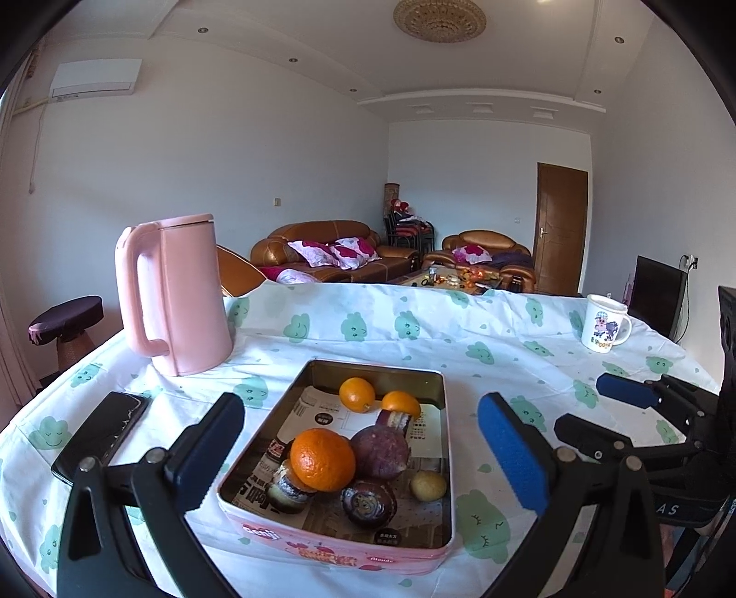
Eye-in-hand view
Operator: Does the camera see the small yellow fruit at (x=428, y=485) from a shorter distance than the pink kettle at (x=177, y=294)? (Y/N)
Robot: Y
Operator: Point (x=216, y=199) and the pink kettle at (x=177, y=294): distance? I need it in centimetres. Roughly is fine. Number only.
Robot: 239
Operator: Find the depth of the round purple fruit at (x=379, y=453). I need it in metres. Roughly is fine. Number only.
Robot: 0.19
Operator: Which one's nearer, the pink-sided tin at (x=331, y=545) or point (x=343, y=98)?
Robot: pink-sided tin at (x=331, y=545)
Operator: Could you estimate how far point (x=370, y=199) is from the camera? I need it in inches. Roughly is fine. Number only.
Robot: 167
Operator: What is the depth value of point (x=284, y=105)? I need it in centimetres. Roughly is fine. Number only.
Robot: 247
